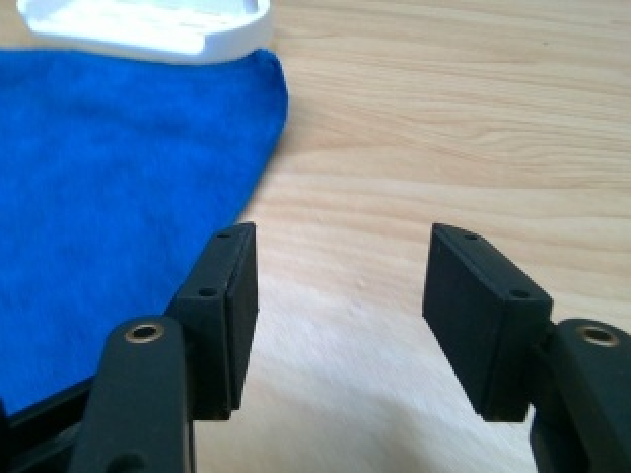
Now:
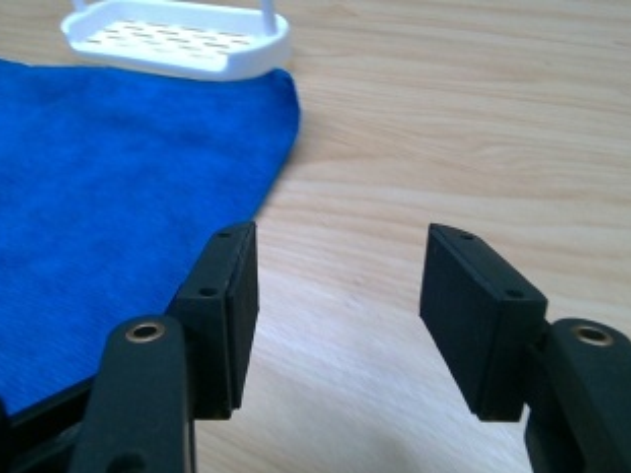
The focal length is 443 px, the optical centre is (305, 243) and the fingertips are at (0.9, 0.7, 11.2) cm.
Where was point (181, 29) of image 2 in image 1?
[152, 7]
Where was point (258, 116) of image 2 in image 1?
[242, 103]
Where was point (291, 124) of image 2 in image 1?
[278, 111]
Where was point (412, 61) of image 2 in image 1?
[403, 43]
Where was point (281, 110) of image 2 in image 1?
[267, 96]
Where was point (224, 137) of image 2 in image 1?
[204, 126]
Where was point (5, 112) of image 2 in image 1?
out of view
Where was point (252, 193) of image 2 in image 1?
[238, 189]
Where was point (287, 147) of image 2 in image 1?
[274, 136]
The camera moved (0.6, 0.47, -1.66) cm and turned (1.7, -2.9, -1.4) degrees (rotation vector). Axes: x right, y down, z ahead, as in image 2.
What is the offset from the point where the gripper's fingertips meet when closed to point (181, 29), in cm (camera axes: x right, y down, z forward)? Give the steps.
Match in image 1: (152, 7)
Lens distortion: small
With the camera's turn undone = (152, 7) rotated by (-1.7, 2.9, 1.4) degrees = (184, 24)
Parallax in y = 24 - 29 = -5 px, too small to triangulate
Estimated depth ≈ 30.8 cm
Right of the camera = (x - centre x) · depth / focal length = (181 - 305) · 30.8 / 443 = -8.6 cm
Down from the camera = (y - centre y) · depth / focal length = (29 - 243) · 30.8 / 443 = -14.9 cm
From the fingertips = (right, down, depth) - fingertips = (-8.6, -14.9, 30.8) - (0.9, 0.7, 11.2) = (-9.5, -15.6, 19.6) cm
Between the fingers? no
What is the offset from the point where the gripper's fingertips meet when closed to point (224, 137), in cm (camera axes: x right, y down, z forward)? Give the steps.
Match in image 1: (204, 126)
Lens distortion: small
With the camera's turn undone = (204, 126) rotated by (-1.7, 2.9, 1.4) degrees = (231, 139)
Parallax in x = 231 - 224 = 7 px, too small to triangulate
Estimated depth ≈ 22.9 cm
Right of the camera = (x - centre x) · depth / focal length = (224 - 305) · 22.9 / 443 = -4.2 cm
Down from the camera = (y - centre y) · depth / focal length = (137 - 243) · 22.9 / 443 = -5.5 cm
From the fingertips = (right, down, depth) - fingertips = (-4.2, -5.5, 22.9) - (0.9, 0.7, 11.2) = (-5.1, -6.2, 11.7) cm
Between the fingers? no
